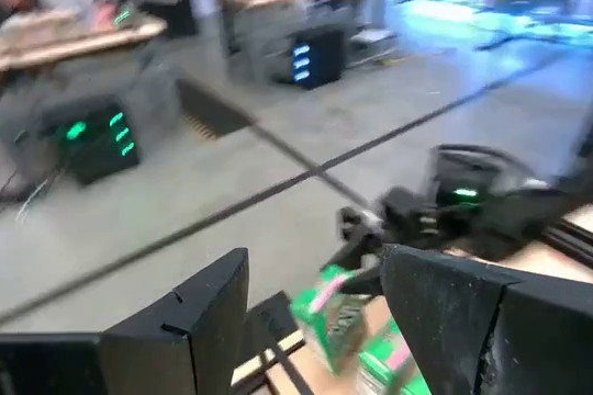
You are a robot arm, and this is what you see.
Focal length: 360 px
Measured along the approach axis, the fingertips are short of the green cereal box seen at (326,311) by 0.23 m.
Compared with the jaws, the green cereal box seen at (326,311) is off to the right.
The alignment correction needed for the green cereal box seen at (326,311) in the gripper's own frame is 0.04 m right and 0.19 m down.
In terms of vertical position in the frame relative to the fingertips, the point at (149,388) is further down.
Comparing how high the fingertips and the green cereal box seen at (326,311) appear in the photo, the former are higher.
